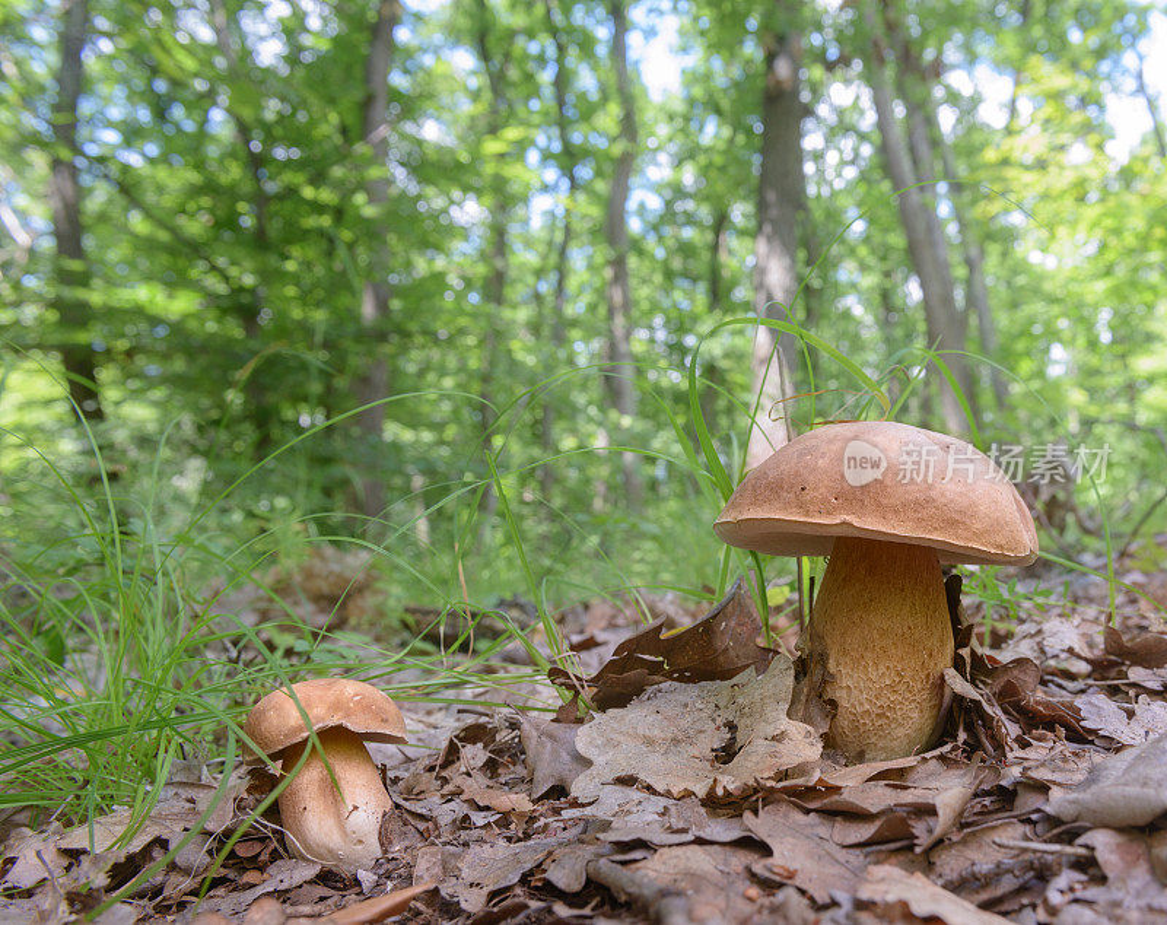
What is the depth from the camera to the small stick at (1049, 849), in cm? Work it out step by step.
Edges: (993, 842), (1093, 852)
Physical span parallel to the image plane ≈ 2.8 cm
Span in the image = sqrt((1093 - 993)^2 + (852 - 842)^2) = 100 px
Focal length ≈ 820 px
Distance = focal length * physical span / span in the image = 820 * 2.8 / 100 = 23.0 cm
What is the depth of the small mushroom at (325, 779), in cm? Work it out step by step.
Edges: (325, 678), (325, 863)
Physical span parallel to the image plane ≈ 7.0 cm
Span in the image = 863 - 678 = 185 px
Distance = focal length * physical span / span in the image = 820 * 7.0 / 185 = 31.0 cm
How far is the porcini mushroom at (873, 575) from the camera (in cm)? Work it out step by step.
Edges: (787, 442), (931, 744)
Physical span parallel to the image plane ≈ 12.2 cm
Span in the image = sqrt((931 - 787)^2 + (744 - 442)^2) = 335 px
Distance = focal length * physical span / span in the image = 820 * 12.2 / 335 = 29.9 cm
